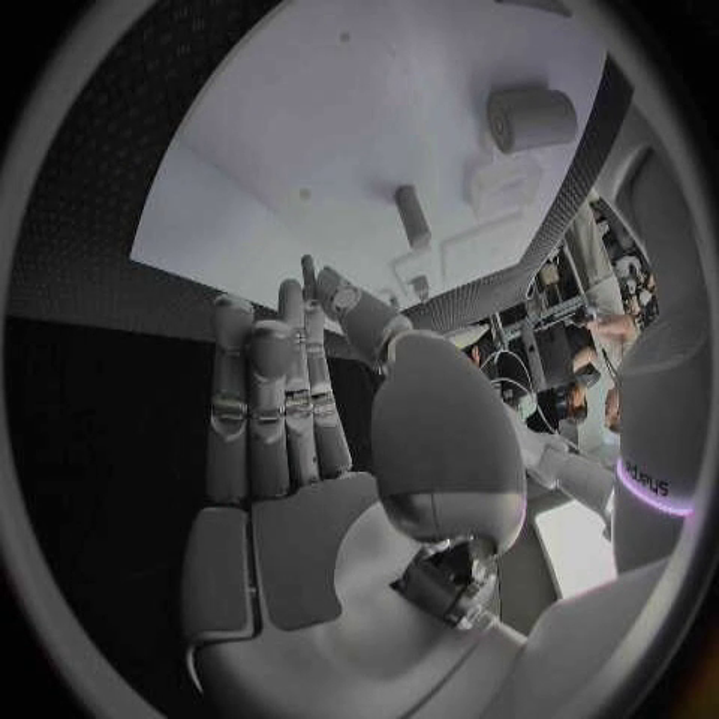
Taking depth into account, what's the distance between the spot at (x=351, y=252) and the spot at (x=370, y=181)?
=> 0.077 metres.
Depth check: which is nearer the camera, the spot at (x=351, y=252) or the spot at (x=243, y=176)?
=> The spot at (x=243, y=176).
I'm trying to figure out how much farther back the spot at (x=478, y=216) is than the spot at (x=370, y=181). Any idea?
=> 0.053 metres.
